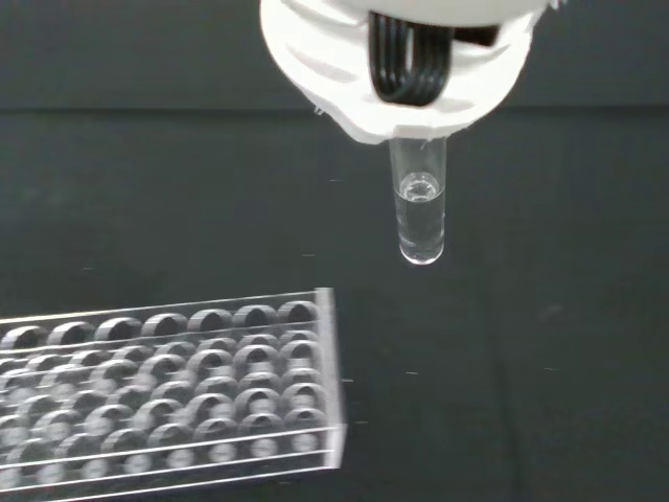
Of point (x=46, y=121) and the rack at (x=172, y=393), which has the smaller depth?
the rack at (x=172, y=393)
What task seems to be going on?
Moving a test tube to or from a rack
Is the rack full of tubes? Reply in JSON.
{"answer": "no"}
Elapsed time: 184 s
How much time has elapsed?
The elapsed time is 184 s.
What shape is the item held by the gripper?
It is a narrow cylinder with a rounded bottom.
